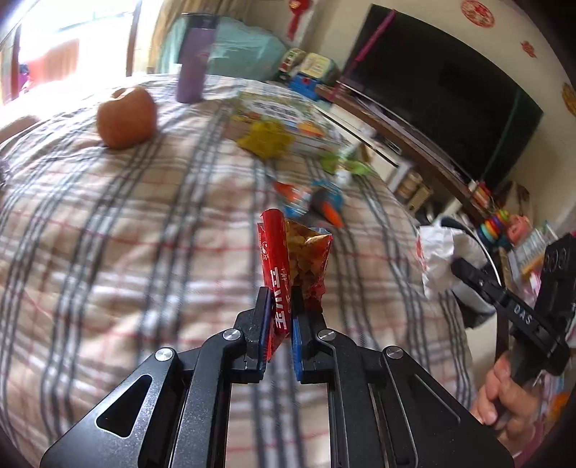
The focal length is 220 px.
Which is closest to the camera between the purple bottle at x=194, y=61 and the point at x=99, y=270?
the point at x=99, y=270
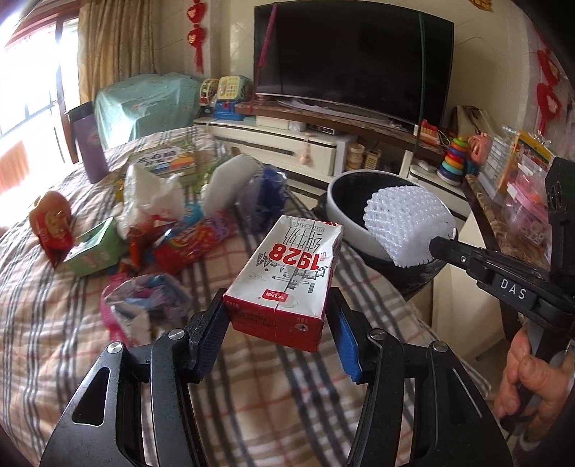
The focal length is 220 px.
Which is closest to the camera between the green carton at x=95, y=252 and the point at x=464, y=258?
the point at x=464, y=258
